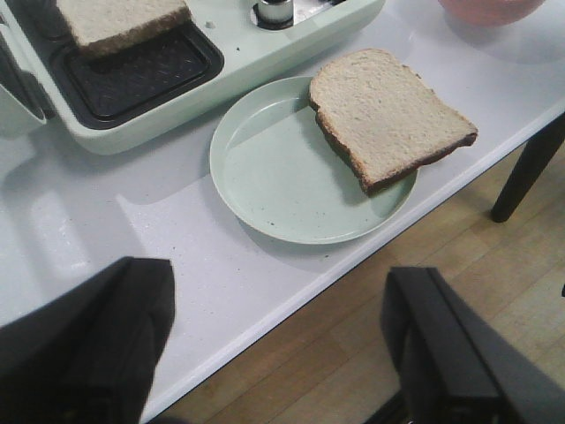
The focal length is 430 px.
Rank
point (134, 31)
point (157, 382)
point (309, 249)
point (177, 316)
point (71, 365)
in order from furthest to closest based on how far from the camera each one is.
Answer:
point (134, 31) > point (309, 249) > point (177, 316) > point (157, 382) > point (71, 365)

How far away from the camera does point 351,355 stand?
1.058m

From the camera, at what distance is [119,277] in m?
0.100

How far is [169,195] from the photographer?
38.7cm

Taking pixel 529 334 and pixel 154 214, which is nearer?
pixel 154 214

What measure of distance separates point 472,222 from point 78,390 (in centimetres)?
130.4

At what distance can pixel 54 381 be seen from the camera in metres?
0.072

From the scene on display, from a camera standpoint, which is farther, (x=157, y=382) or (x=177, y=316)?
(x=177, y=316)

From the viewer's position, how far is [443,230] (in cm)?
123.0

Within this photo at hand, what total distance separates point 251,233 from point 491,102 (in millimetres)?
276

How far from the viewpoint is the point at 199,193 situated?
0.388 m

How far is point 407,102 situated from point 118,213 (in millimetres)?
273

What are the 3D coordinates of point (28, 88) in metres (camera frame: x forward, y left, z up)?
(0.339, 0.198, 0.080)

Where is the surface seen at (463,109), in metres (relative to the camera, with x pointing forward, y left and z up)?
(0.435, -0.180, 0.083)

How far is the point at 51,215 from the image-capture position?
380mm

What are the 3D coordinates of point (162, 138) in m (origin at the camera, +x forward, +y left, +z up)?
(0.422, 0.117, 0.053)

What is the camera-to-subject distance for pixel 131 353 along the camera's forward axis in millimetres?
80

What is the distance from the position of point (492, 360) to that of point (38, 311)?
0.084 meters

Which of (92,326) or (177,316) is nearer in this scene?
(92,326)

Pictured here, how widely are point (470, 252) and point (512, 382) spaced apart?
122.9 centimetres

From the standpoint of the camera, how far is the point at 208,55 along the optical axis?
1.307ft

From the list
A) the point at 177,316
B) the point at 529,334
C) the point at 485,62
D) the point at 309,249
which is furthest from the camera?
the point at 529,334

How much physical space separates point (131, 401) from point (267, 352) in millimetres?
1041
